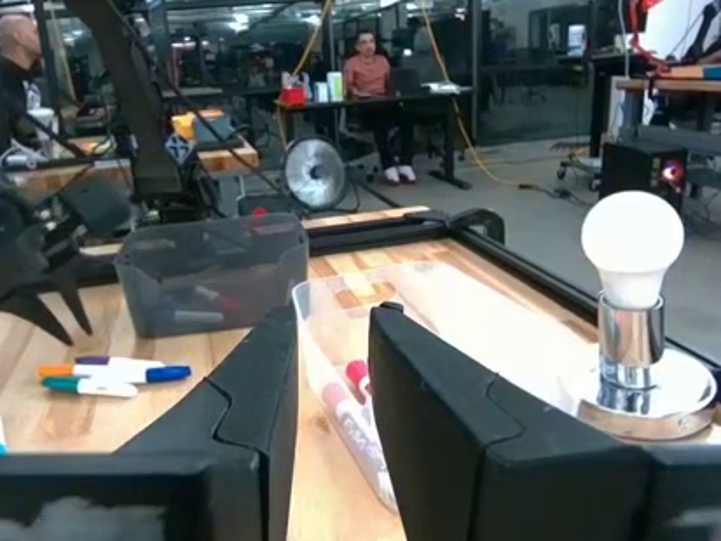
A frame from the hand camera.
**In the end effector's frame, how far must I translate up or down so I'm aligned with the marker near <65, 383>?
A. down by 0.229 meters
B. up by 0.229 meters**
A

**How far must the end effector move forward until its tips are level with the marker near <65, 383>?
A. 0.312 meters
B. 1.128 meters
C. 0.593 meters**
A

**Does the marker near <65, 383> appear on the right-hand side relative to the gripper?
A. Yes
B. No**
B

